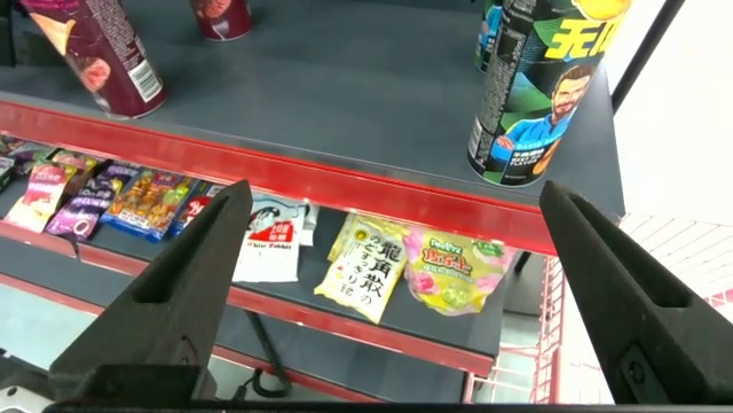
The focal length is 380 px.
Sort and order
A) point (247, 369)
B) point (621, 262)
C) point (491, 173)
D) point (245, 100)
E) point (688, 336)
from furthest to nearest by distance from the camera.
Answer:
point (247, 369) > point (245, 100) > point (491, 173) > point (621, 262) > point (688, 336)

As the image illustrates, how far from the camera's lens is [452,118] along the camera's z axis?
13.93 inches

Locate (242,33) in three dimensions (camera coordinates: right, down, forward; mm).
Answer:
(-151, -217, 476)

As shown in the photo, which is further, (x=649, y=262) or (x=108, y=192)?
(x=108, y=192)

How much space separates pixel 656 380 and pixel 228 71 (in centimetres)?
45.2

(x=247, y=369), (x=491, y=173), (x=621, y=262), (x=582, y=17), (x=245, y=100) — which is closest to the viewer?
(x=621, y=262)

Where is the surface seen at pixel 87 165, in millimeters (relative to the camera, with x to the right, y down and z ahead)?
(-651, -96, 898)

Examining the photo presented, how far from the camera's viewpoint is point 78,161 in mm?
902

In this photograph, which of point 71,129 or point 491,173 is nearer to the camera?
point 491,173

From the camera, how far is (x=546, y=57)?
0.206 m

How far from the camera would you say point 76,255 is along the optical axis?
829 millimetres

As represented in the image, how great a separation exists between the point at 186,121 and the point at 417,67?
248 mm

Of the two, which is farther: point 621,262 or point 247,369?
point 247,369

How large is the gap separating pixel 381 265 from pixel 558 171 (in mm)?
441

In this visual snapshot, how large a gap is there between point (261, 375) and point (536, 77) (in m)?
1.095

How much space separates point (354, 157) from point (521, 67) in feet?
0.501

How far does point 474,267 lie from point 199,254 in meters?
0.525

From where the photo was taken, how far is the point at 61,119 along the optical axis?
0.399 metres

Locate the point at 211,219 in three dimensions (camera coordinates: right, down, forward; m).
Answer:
(-0.040, 0.004, 0.100)

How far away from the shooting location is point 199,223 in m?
0.097

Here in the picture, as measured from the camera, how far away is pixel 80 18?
30.0 cm

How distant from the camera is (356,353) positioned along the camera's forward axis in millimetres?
1026

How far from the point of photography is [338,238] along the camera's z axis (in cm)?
75.5
